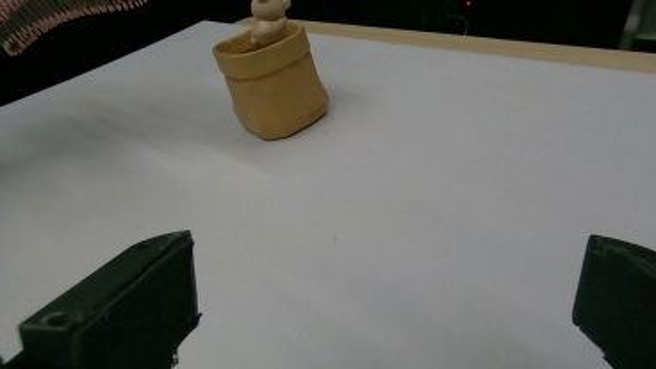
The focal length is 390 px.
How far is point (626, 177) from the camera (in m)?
0.24
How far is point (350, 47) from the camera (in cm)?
48.0
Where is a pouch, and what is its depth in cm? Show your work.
Position in the image: (271, 79)
Edges: (260, 46), (291, 132)
Apparent span = sqrt((291 - 260)**2 + (132 - 46)**2) = 91 px
Actual span ~ 7.2 cm
Depth = focal length * actual span / apparent span = 390 * 7.2 / 91 = 30.9 cm
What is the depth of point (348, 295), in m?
0.21
